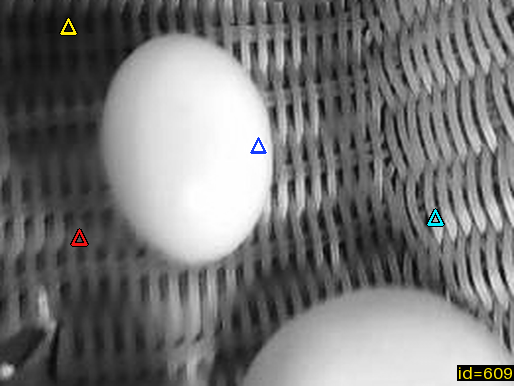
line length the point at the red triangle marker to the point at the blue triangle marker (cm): 5.9
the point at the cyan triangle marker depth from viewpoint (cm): 26.0
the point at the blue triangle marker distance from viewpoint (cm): 23.0
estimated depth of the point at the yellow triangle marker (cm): 26.0
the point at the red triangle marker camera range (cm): 25.0
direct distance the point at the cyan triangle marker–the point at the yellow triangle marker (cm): 12.1
